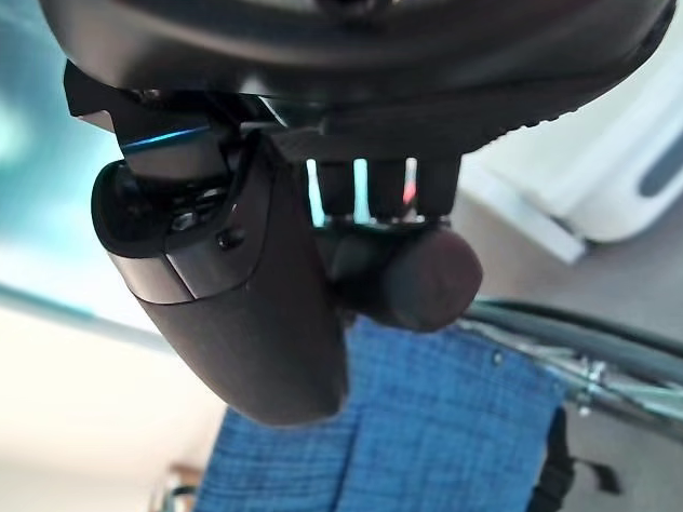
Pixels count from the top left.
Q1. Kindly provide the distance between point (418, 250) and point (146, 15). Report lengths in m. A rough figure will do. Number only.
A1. 0.06

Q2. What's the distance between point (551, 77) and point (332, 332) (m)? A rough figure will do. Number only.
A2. 0.06

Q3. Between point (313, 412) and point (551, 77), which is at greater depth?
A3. point (313, 412)

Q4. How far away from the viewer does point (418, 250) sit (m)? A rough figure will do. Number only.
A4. 0.07

